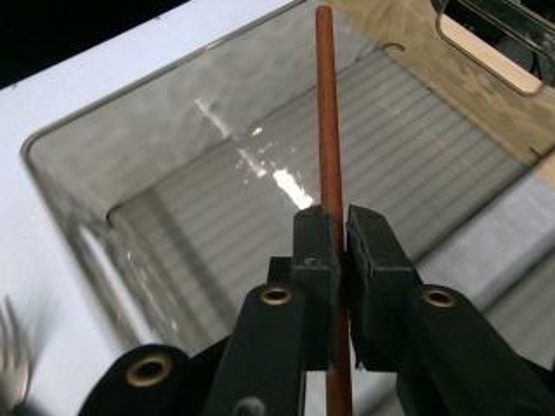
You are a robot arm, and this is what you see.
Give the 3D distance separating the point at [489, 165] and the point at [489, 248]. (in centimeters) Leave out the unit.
6
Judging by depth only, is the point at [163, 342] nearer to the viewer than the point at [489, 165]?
Yes
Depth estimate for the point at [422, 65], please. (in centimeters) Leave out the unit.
28
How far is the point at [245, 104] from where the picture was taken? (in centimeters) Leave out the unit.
25
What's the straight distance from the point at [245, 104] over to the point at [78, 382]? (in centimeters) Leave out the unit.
19
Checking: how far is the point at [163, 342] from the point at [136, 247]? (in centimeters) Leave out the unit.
6
